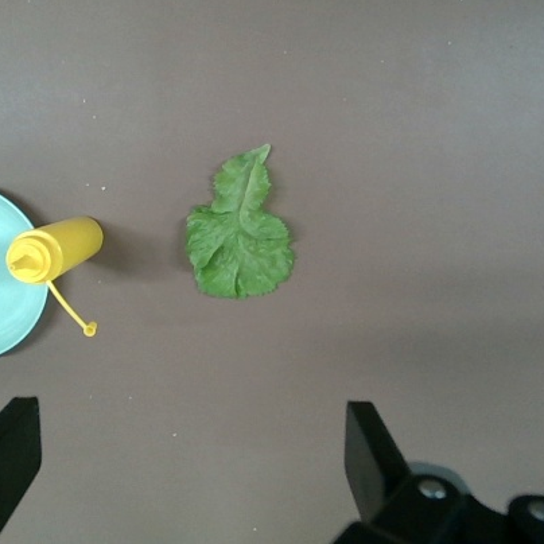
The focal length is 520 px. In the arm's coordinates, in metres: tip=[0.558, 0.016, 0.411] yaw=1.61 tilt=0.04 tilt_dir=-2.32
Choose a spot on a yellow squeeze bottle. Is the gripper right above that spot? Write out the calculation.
Yellow squeeze bottle: pixel (47, 251)
Spot straight below the gripper: (228, 245)
Gap right in the image ≈ -0.146 m
Gap up in the image ≈ 0.015 m
Image right, in the arm's axes = (cos(yaw), sin(yaw)) = (cos(1.61), sin(1.61)) = (-0.039, 0.999)
Image up, in the arm's axes = (-sin(yaw), cos(yaw)) = (-0.999, -0.039)
Move = gap right × image right + gap up × image up = -0.146 × (-0.039, 0.999) + 0.015 × (-0.999, -0.039) = (-0.009, -0.146) m
Goal = tip + move = (0.558, 0.016) + (-0.009, -0.146) = (0.549, -0.130) m
Length of the move = √((-0.009)² + (-0.146)²) = 0.146 m
Lined up (within 0.02 m)? 0.146 ≥ 0.02, so no
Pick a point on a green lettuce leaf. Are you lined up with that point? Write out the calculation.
Green lettuce leaf: pixel (243, 257)
Spot straight below the gripper: (228, 245)
Gap right in the image ≈ 0.015 m
Gap up in the image ≈ -0.015 m
Image right, in the arm's axes = (cos(yaw), sin(yaw)) = (cos(1.61), sin(1.61)) = (-0.039, 0.999)
Image up, in the arm's axes = (-sin(yaw), cos(yaw)) = (-0.999, -0.039)
Move = gap right × image right + gap up × image up = 0.015 × (-0.039, 0.999) + (-0.015) × (-0.999, -0.039) = (0.014, 0.016) m
Goal = tip + move = (0.558, 0.016) + (0.014, 0.016) = (0.572, 0.032) m
Length of the move = √(0.014² + 0.016²) = 0.021 m
Lined up (within 0.02 m)? 0.021 ≥ 0.02, so no
